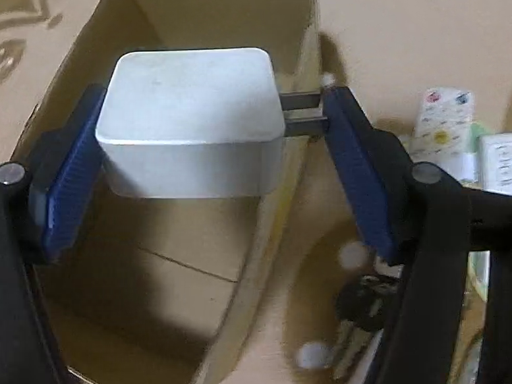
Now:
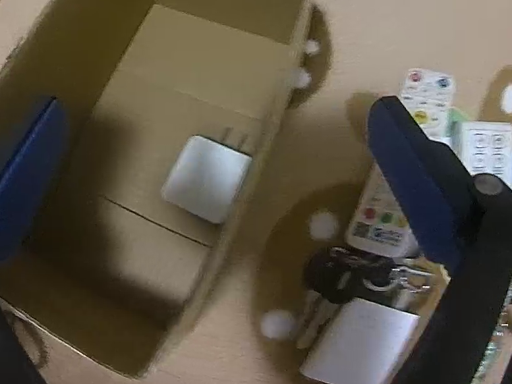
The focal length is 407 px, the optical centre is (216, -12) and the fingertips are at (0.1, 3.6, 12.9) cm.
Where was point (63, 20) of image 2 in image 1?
[75, 81]
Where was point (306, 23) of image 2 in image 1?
[315, 55]
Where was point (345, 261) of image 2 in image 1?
[375, 289]
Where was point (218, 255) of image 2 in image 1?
[244, 290]
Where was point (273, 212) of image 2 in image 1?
[301, 246]
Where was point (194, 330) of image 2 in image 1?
[235, 369]
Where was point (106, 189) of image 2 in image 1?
[139, 239]
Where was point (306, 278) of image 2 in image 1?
[338, 309]
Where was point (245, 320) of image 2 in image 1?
[281, 354]
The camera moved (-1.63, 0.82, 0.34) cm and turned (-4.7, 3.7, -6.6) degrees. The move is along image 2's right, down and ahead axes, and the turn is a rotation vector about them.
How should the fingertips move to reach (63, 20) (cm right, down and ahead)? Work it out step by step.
Same point in image 1: (75, 81)
Lens distortion: noticeable, but triangulation still works here
With the camera's turn undone = (75, 81) rotated by (4.7, -3.7, 6.6) degrees = (39, 30)
Disparity in x = 39 - 63 = -24 px
Pixels from centre = 39 - 216 = -177 px
Depth = (focal length × move right - pixels from centre × move ahead) / disparity = (407 × (-1.63) - (-177) × 0.34) / (-24) = (-663.41 - (-60.18)) / (-24) = -603.23 / (-24) = 25.1 cm
Right of the camera ≈ -9.9 cm
Down from the camera ≈ 2.1 cm
From the fingertips = (right, down, depth) - fingertips = (-9.9, 2.1, 25.1) - (0.1, 3.6, 12.9) = (-10.0, -1.5, 12.2) cm
Is that point where the fingertips would close? no
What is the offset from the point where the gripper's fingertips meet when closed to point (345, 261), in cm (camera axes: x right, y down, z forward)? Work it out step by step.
Same point in image 1: (375, 289)
Lens distortion: too large to triangulate
Depth ≈ 20.5 cm
Right of the camera ≈ 8.2 cm
Down from the camera ≈ 17.3 cm
From the fingertips = (right, down, depth) - fingertips = (8.2, 17.3, 20.5) - (0.1, 3.6, 12.9) = (8.1, 13.7, 7.6) cm
Is that point where the fingertips would close? no
